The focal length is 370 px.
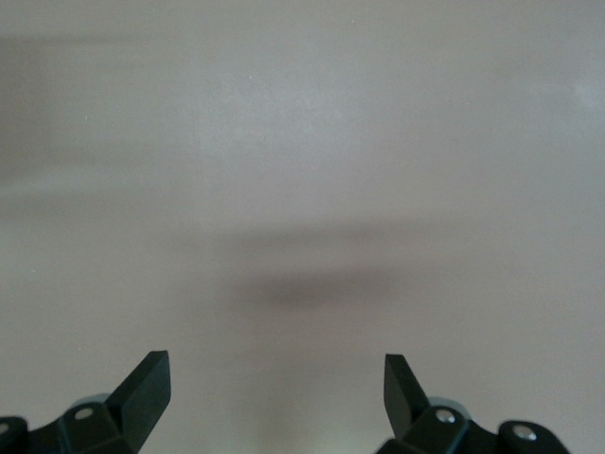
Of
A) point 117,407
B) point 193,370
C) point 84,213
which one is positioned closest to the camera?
point 117,407

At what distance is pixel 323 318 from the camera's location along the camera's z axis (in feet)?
1.879

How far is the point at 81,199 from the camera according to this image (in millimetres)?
537

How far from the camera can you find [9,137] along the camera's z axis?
0.522m

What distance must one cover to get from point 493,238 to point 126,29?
0.611m

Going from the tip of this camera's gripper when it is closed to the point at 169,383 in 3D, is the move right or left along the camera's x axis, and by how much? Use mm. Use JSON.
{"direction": "left", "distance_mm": 48}

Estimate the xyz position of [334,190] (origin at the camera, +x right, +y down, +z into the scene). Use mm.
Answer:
(43, -56, 541)

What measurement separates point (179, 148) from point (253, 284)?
0.229 m

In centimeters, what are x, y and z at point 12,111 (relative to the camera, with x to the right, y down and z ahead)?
(-41.6, -16.7, 51.6)

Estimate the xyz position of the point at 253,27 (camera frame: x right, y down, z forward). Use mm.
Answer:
(-71, -277, 502)

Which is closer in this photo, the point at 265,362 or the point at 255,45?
the point at 255,45

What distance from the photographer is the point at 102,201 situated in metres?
0.537

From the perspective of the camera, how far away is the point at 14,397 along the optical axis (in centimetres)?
58.6

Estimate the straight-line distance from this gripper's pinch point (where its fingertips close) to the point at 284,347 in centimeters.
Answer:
43.6

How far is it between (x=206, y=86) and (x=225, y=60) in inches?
1.77

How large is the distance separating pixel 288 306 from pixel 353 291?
10.2cm

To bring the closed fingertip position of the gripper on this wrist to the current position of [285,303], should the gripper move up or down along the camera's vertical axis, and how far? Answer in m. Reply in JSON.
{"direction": "down", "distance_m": 0.056}

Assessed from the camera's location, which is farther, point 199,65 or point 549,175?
point 549,175

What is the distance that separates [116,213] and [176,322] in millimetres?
188

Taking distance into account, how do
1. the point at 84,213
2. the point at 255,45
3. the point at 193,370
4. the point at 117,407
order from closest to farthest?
the point at 117,407 → the point at 255,45 → the point at 84,213 → the point at 193,370

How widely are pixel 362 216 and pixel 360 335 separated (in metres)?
0.190

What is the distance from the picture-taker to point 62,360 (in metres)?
0.577

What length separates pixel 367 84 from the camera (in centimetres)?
51.7

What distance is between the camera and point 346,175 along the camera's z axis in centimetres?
53.7

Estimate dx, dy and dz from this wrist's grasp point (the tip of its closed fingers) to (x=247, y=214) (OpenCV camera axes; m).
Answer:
(-0.075, -0.081, 0.380)

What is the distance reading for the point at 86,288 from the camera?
558 millimetres
